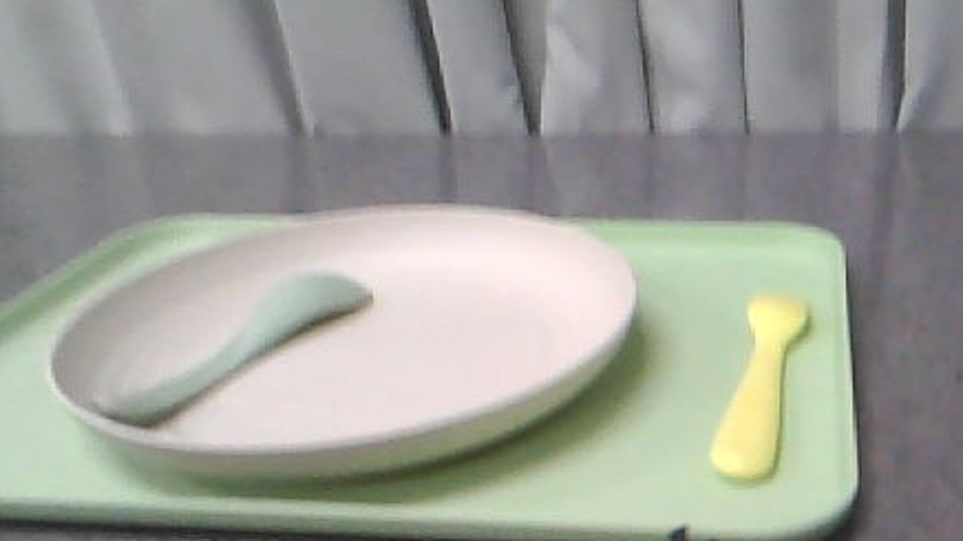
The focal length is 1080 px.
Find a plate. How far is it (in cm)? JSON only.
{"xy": [500, 312], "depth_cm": 49.0}
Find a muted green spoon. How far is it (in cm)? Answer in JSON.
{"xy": [303, 301], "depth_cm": 48.0}
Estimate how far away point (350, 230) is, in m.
0.535
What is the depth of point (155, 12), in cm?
79.1
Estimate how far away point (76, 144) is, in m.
0.811
